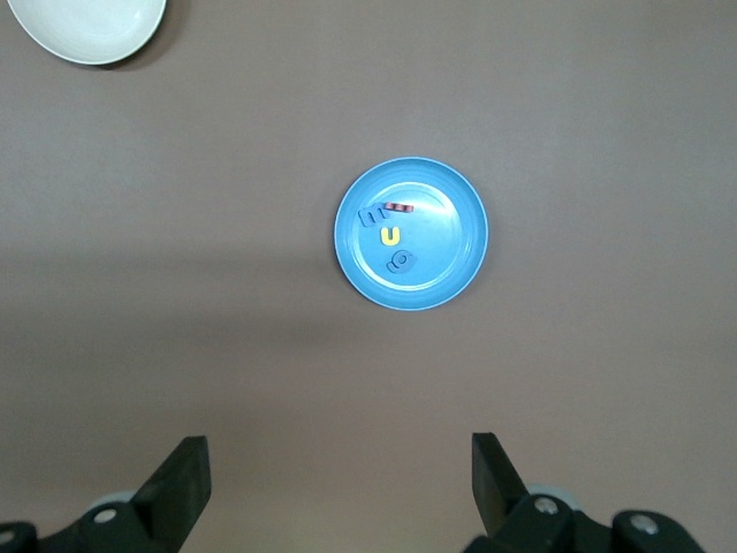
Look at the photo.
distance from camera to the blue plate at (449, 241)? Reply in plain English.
From the viewpoint of this photo, the blue plate at (449, 241) is 23.2 inches away.
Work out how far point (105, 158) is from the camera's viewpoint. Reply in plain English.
In camera coordinates, point (105, 158) has a depth of 23.1 inches.
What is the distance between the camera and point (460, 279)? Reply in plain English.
Point (460, 279) is at a depth of 23.1 inches.
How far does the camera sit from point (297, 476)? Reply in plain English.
The estimated depth of point (297, 476) from the camera is 25.7 inches.
